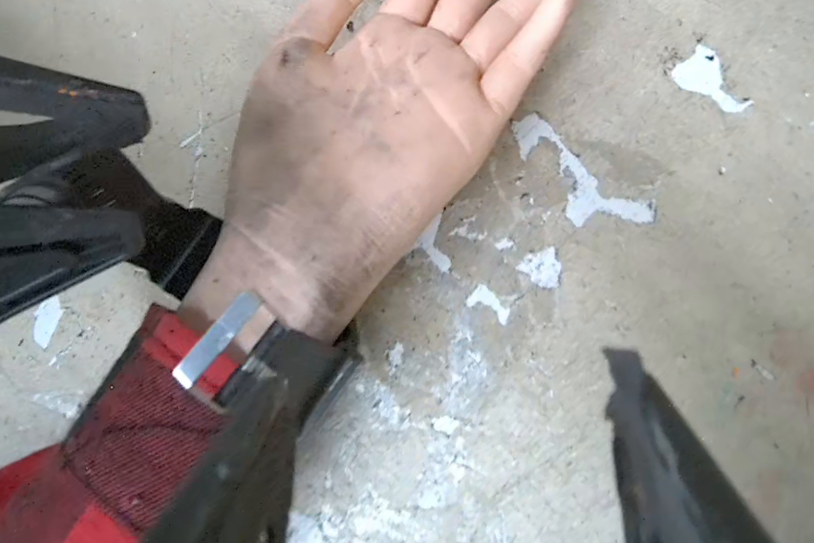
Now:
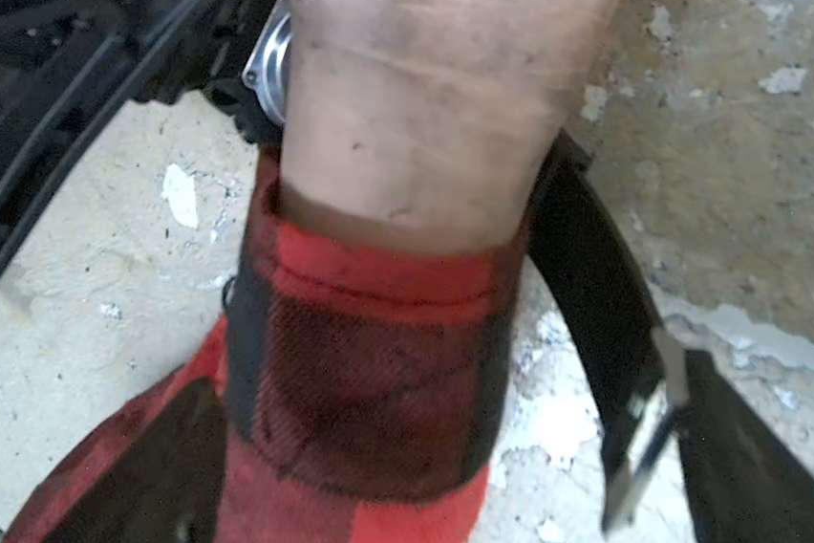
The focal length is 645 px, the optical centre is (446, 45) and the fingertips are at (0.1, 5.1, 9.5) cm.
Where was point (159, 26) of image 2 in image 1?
[92, 262]
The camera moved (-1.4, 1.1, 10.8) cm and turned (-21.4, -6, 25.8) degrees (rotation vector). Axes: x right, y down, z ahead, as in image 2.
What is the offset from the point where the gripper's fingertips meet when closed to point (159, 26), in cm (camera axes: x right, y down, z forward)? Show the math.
Match in image 1: (92, 262)
Lens distortion: small, but non-square pixels can throw off triangulation
Depth ≈ 8.9 cm
Right of the camera = (x - centre x) × depth / focal length = (159 - 446) × 8.9 / 645 = -4.0 cm
Down from the camera = (y - centre y) × depth / focal length = (26 - 45) × 8.9 / 645 = -0.3 cm
Offset = (right, down, depth) - fingertips = (-4.0, -0.3, 8.9) - (0.1, 5.1, 9.5) = (-4.1, -5.4, -0.6) cm
Between the fingers? no
